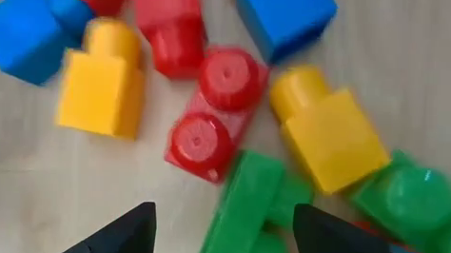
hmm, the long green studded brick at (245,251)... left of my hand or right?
Right
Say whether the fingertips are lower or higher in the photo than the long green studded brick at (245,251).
Higher
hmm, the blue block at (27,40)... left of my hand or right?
Left
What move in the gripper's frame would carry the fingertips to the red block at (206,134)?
0.006 metres to the left / 0.024 metres up / 0.032 metres forward
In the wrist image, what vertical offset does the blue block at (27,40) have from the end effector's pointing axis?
0.063 metres up
